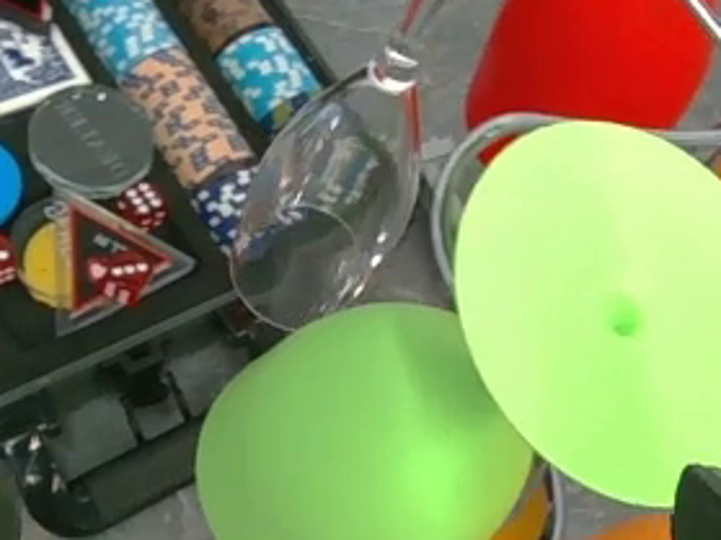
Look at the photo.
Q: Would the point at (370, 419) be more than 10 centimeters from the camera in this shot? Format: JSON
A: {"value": true}
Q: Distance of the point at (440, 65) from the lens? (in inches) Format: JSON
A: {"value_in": 26.9}
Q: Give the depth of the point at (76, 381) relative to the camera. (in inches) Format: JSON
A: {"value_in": 19.0}
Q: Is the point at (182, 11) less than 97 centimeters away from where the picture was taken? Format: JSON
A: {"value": true}
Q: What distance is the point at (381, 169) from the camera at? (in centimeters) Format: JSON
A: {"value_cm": 30.6}
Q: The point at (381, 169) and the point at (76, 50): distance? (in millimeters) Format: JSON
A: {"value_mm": 294}
